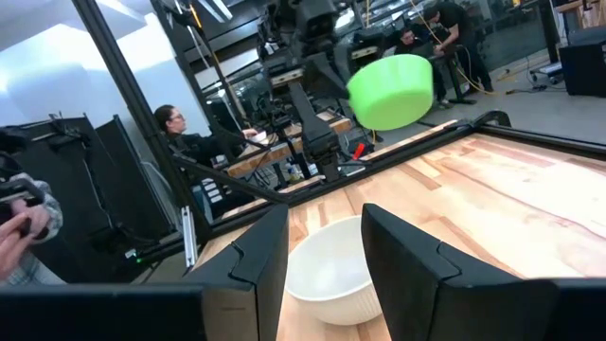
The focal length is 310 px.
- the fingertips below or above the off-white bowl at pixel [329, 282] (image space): Above.
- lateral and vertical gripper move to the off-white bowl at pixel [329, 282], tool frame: Right 2.3 cm, down 22.1 cm.
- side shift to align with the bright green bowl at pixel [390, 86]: Right 8.9 cm.
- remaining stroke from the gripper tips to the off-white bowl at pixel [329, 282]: 22.7 cm.
